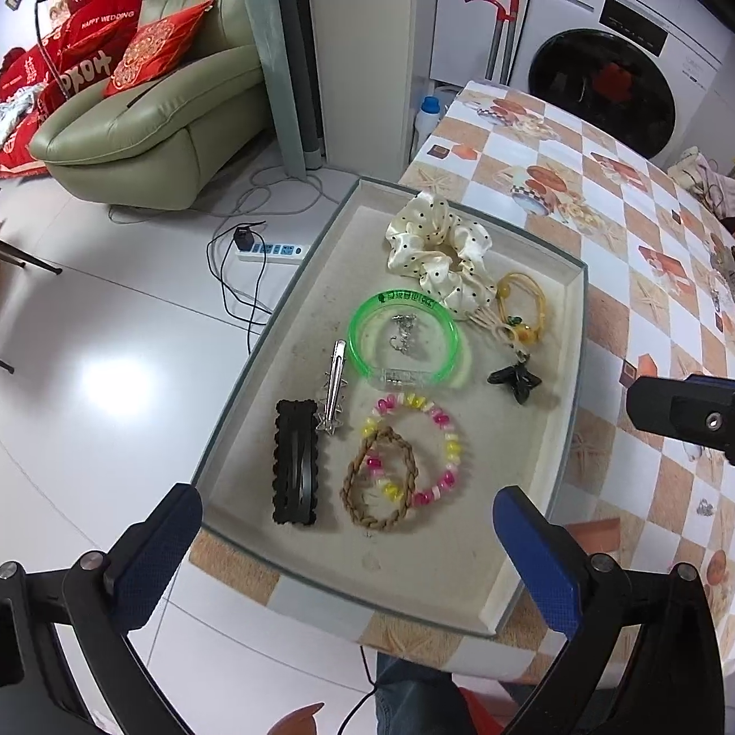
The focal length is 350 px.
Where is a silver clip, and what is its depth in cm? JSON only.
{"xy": [330, 422], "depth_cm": 22.4}
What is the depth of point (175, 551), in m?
0.08
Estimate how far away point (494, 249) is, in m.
0.27
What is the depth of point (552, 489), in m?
0.18
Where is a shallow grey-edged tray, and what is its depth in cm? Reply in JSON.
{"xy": [440, 570], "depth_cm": 19.9}
